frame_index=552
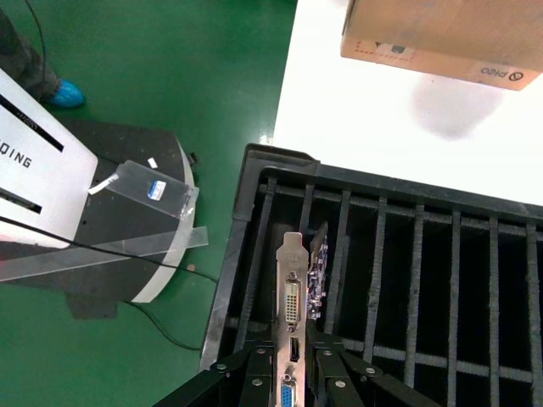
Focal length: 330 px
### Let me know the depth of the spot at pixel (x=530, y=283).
329 mm

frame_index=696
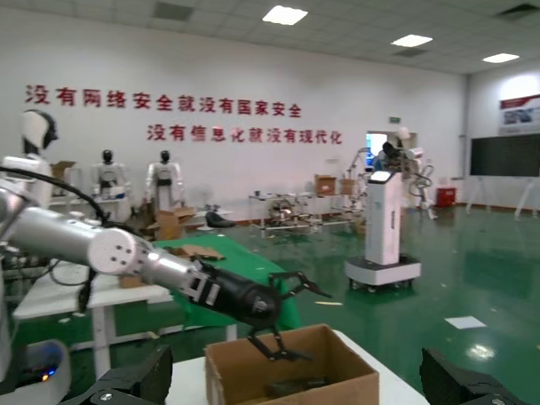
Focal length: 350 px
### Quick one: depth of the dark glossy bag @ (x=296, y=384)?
811 mm

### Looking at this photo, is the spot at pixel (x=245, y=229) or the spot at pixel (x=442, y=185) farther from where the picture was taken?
The spot at pixel (x=442, y=185)

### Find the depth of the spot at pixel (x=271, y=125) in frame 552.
1315 mm

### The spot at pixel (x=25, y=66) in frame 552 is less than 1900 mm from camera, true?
Yes

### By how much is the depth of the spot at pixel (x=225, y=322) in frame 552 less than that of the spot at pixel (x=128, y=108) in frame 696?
5046 mm

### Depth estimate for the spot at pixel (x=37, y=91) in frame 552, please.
1152 mm

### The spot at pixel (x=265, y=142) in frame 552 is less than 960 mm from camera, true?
No

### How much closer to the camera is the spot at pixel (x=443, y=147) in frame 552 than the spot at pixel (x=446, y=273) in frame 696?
3238 mm

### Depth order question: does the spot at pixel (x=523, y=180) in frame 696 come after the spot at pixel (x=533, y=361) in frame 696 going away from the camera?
Yes

